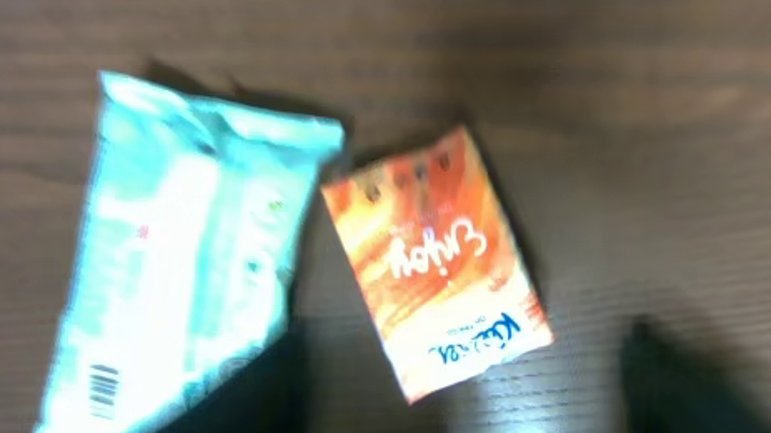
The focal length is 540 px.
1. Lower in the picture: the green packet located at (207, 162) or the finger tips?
the finger tips
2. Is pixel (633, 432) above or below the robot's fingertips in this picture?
below
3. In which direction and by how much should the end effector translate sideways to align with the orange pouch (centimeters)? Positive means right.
-1.3
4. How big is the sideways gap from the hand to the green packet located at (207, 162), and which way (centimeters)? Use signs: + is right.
-8.7
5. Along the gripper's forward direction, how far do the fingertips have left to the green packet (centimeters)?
9.1
